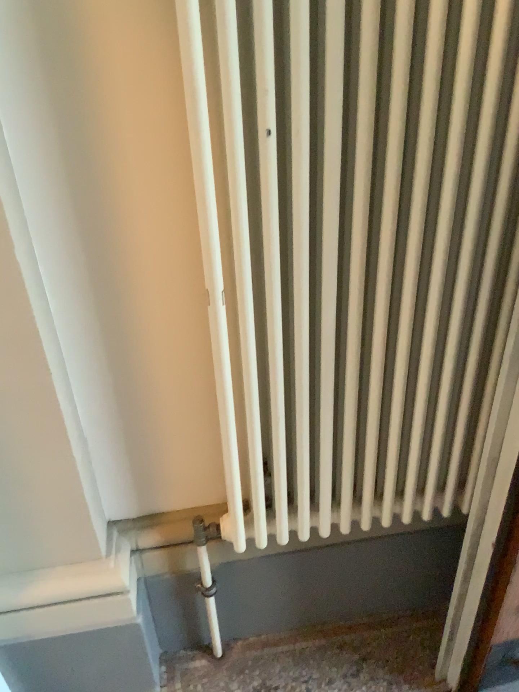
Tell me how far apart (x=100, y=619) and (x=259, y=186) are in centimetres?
95

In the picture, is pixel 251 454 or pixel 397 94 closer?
pixel 397 94

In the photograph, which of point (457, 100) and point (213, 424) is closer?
point (457, 100)

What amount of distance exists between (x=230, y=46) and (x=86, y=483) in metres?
0.81

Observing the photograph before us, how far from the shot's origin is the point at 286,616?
1.47 metres

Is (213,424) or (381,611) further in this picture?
(381,611)

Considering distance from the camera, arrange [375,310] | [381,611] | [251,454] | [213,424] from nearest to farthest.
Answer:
[375,310], [251,454], [213,424], [381,611]

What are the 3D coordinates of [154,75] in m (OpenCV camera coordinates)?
(-0.15, -0.38, 0.84)

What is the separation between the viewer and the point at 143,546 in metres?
1.26

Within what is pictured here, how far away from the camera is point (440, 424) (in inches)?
44.9

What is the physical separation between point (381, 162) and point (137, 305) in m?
0.48

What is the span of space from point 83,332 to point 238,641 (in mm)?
935

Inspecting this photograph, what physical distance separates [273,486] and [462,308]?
50 cm

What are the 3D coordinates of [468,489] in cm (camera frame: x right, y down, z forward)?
(40, 29, 110)

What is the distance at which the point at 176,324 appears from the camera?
3.48 feet

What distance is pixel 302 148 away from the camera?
80 cm

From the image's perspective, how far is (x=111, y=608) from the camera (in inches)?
47.2

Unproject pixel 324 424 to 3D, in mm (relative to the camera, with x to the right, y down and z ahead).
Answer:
(125, 163, 1089)

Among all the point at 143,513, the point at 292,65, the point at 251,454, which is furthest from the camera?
the point at 143,513

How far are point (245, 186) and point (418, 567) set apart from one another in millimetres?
1120

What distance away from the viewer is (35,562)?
3.79ft

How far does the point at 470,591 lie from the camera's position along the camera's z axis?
1.14 metres

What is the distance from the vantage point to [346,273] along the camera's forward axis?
96 centimetres
